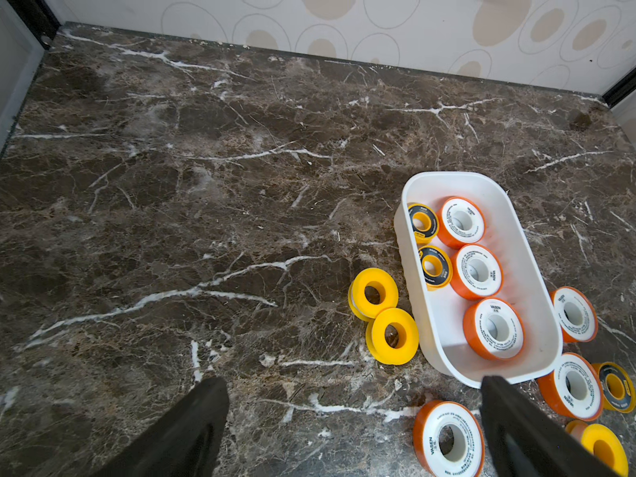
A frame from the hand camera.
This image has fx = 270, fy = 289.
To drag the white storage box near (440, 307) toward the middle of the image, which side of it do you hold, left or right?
left

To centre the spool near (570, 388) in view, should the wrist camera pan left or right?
right

